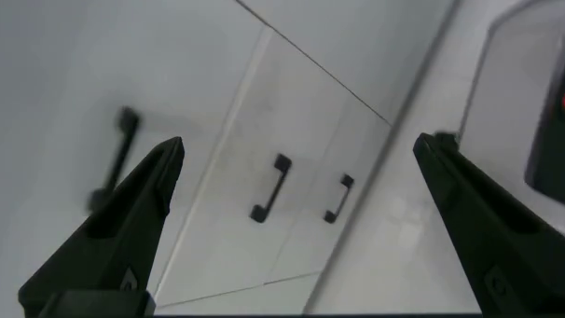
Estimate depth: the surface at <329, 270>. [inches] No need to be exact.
25 in
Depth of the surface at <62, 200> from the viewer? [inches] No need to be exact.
10 in
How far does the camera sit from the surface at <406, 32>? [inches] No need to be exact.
20 in
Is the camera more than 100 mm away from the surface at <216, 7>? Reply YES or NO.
YES
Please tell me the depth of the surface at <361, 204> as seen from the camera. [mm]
623 mm
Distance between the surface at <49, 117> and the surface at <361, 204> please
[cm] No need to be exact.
53 cm
